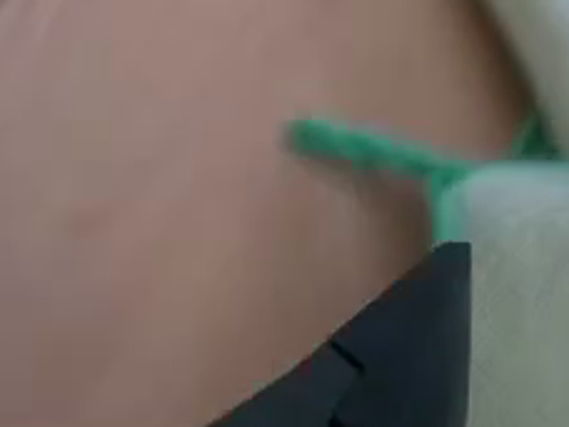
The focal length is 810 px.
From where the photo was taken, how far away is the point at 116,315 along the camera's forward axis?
0.493 ft

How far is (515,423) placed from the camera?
0.523 ft

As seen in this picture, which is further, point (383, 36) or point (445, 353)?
point (383, 36)

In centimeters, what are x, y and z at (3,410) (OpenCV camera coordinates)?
(-4.2, 3.0, 14.4)

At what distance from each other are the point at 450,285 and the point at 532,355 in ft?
0.274

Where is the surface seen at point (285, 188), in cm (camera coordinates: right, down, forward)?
(0.1, -0.5, 16.3)

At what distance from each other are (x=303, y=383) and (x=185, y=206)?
0.299 ft

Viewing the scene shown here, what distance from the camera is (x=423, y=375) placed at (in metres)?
0.070

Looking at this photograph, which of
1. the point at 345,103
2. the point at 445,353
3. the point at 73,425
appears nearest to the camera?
the point at 445,353

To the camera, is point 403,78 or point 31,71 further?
point 403,78

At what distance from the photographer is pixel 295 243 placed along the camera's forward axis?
0.162 metres

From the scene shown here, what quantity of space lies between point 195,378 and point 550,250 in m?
0.073

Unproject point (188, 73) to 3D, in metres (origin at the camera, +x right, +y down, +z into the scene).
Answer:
(-0.017, -0.027, 0.159)

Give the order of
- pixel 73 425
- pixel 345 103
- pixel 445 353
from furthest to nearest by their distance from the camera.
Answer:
pixel 345 103 > pixel 73 425 > pixel 445 353

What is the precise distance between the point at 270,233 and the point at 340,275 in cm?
1.7

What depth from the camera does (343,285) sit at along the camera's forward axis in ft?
0.539

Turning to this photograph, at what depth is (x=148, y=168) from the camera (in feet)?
0.509

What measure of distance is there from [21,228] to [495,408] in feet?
0.302

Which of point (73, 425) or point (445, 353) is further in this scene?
point (73, 425)

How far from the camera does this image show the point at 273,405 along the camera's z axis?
0.215 feet

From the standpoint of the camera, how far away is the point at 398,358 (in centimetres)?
7.1

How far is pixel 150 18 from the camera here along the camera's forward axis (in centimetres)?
15.8
